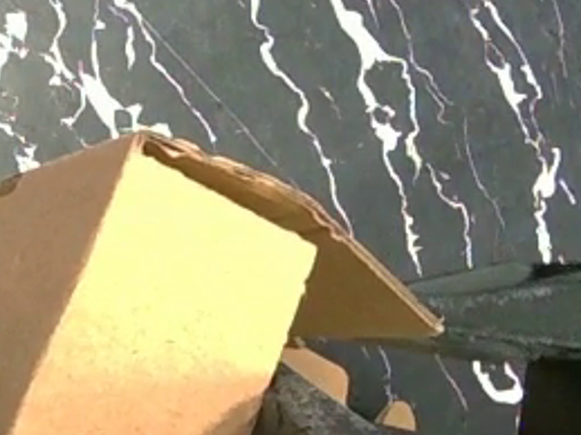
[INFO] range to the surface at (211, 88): 30 cm
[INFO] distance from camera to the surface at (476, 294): 20 cm
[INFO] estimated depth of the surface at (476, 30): 37 cm
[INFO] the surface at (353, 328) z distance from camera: 20 cm
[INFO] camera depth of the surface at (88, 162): 14 cm
